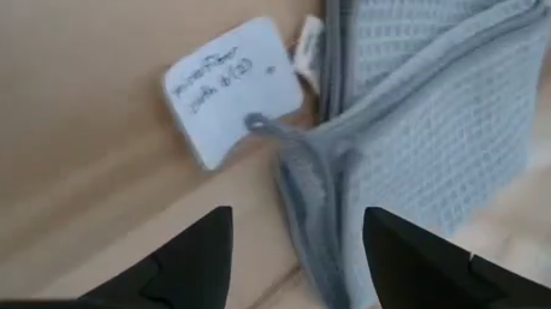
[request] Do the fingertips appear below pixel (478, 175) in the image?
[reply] Yes.
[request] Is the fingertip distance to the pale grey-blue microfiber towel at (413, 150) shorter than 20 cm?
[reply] Yes
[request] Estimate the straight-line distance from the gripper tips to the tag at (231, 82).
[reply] 5.5 cm.
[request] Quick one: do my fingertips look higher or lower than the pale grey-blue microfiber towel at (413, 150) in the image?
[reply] Lower.
